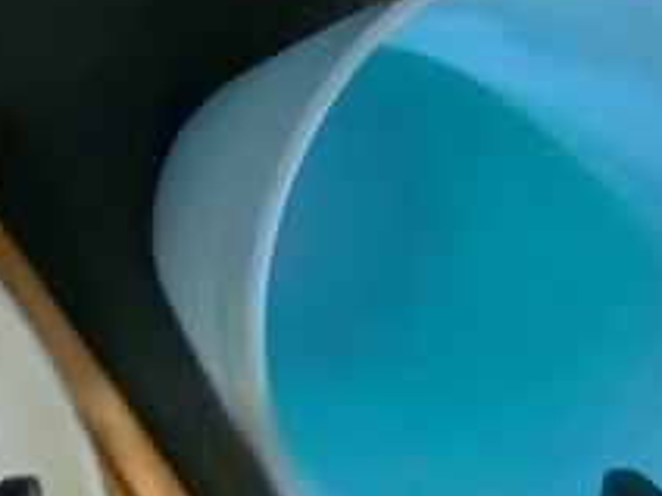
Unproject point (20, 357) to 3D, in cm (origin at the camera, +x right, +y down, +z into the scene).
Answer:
(-4.9, 1.7, 16.2)

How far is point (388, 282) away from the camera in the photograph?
7.73 inches

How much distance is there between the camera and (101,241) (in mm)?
178

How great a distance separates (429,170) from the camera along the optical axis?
193mm

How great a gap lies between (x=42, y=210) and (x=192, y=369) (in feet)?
0.13

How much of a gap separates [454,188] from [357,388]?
0.136ft

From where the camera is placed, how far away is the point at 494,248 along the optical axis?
0.19 m

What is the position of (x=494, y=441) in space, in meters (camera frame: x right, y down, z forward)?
(0.026, 0.030, 0.161)

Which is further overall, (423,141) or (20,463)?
(423,141)

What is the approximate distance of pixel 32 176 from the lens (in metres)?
0.17

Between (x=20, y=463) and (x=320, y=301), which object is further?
(x=320, y=301)

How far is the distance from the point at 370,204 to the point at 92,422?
0.211 ft

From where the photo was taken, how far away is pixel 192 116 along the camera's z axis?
0.18 meters

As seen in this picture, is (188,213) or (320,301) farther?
(320,301)

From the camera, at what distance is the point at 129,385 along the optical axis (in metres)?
0.18

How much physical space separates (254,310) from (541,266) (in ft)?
0.29

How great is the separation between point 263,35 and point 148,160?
0.103 feet

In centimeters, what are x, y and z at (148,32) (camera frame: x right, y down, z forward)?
(-3.2, -3.8, 17.6)

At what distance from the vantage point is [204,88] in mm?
182

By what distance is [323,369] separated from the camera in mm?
193

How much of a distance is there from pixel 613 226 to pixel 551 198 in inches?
0.58
